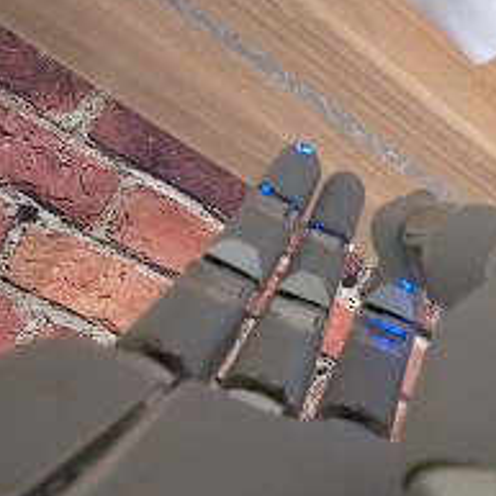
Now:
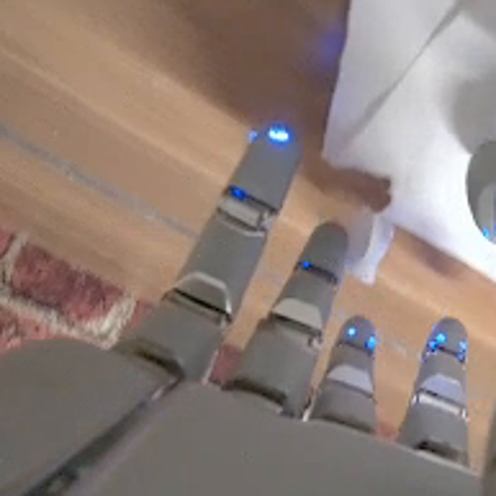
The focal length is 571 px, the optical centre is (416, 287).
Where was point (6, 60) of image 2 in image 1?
out of view
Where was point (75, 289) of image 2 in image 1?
[44, 78]
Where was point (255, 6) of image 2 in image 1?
out of view
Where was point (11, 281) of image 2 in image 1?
out of view
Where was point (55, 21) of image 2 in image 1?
out of view
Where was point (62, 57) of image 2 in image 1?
out of view
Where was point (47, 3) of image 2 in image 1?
out of view
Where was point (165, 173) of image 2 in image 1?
out of view
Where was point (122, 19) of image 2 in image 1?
out of view
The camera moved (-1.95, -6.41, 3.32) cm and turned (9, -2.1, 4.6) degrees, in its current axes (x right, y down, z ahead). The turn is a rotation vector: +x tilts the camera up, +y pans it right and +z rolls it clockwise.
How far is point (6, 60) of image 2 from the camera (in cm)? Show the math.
In image 1: out of view, so can't triangulate
Depth by eye ≈ 21.1 cm
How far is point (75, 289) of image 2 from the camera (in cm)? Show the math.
In image 1: (44, 78)
Lens distortion: small, but non-square pixels can throw off triangulation
Depth by eye ≈ 50.4 cm
